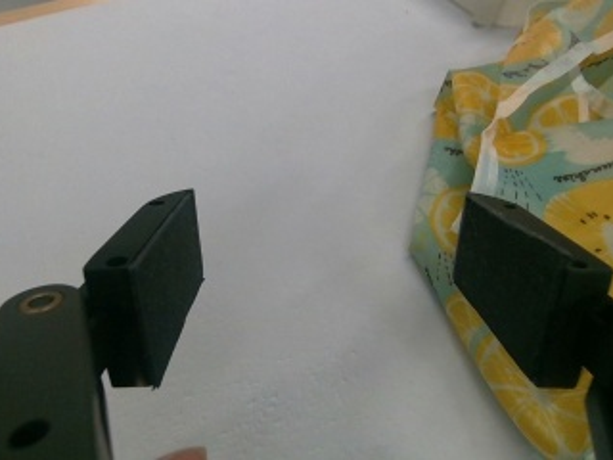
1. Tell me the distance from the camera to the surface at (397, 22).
32 cm
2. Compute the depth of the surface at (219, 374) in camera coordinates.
17 cm
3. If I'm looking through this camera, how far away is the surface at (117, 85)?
27 cm
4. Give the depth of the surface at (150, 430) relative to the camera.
15 cm
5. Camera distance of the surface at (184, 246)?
10 cm
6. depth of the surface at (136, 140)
24 cm
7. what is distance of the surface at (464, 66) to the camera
29 cm
